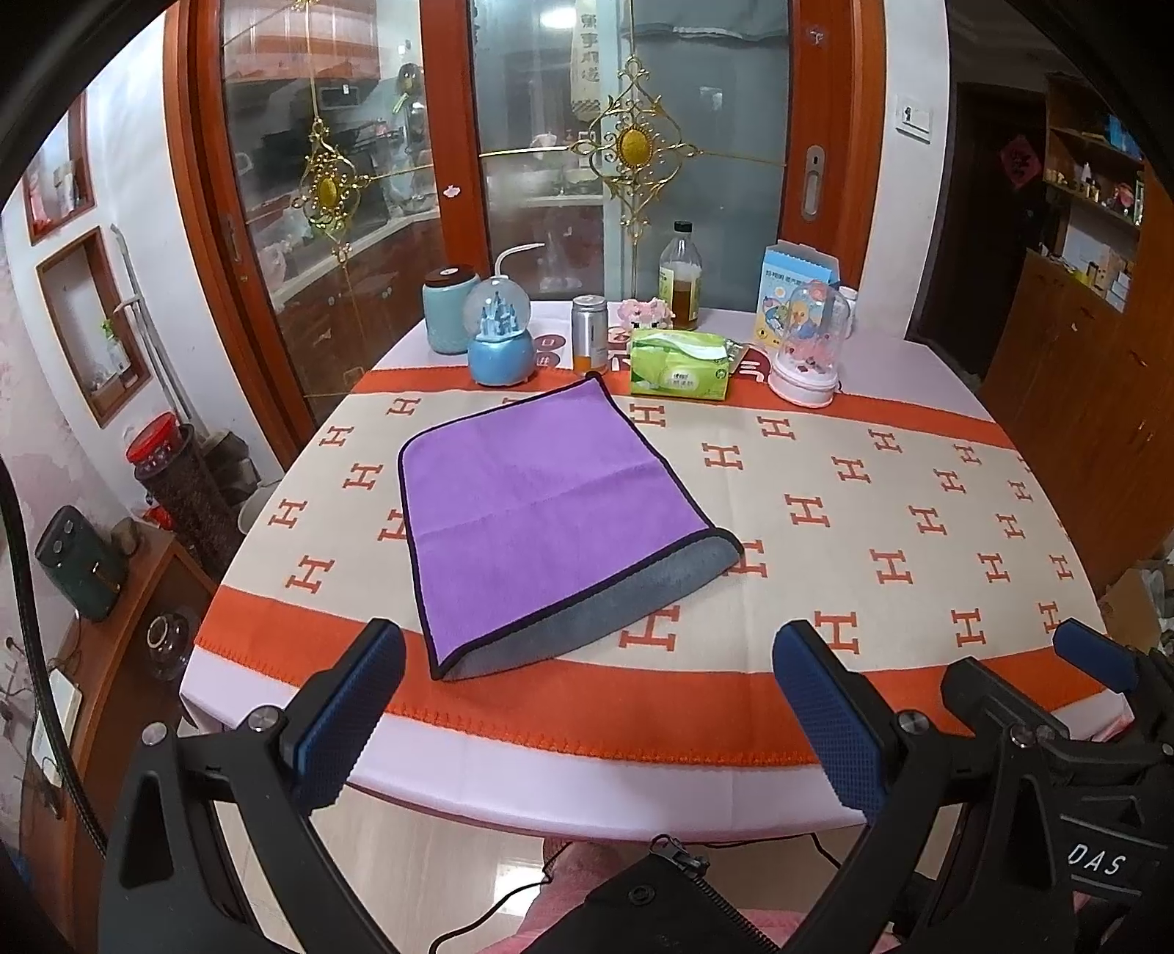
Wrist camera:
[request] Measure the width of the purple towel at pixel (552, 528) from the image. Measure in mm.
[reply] 291mm or so.
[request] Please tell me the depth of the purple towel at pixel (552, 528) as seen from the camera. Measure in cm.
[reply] Somewhere near 44.4cm.
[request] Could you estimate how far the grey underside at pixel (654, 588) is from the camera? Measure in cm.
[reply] I'd say 38.1cm.
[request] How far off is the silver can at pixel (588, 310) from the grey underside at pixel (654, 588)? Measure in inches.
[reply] I get 15.7in.
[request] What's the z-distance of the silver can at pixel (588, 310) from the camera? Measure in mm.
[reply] Approximately 588mm.
